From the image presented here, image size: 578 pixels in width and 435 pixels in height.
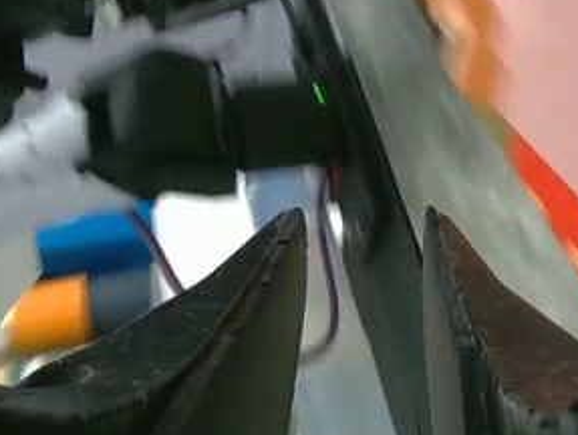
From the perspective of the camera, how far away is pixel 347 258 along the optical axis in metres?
0.534

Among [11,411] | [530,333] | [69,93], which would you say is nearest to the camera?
[11,411]

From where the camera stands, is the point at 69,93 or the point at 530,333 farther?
the point at 69,93

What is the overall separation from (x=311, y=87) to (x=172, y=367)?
16.89 inches

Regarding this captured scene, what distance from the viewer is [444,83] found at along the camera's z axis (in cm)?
33.3

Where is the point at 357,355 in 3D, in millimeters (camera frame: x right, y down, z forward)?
(49, 95, 561)

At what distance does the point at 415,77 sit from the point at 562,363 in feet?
1.000

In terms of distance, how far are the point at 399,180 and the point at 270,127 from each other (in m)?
0.100

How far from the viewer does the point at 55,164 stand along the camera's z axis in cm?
46.9

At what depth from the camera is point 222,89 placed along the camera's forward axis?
1.595 ft

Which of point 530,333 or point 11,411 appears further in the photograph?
point 530,333

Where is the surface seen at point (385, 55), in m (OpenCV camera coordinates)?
(0.052, -0.087, 0.414)

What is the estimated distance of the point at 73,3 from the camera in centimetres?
31.5

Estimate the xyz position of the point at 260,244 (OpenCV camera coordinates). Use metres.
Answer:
(-0.004, 0.004, 0.127)

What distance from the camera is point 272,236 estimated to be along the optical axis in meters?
0.130

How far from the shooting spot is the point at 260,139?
0.482m

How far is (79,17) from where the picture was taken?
32.6 centimetres

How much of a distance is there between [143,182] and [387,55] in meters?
0.160

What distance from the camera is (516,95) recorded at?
0.619ft

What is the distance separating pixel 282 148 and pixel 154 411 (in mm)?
426

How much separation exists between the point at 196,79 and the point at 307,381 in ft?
1.343

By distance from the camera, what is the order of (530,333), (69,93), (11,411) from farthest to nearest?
(69,93) > (530,333) > (11,411)
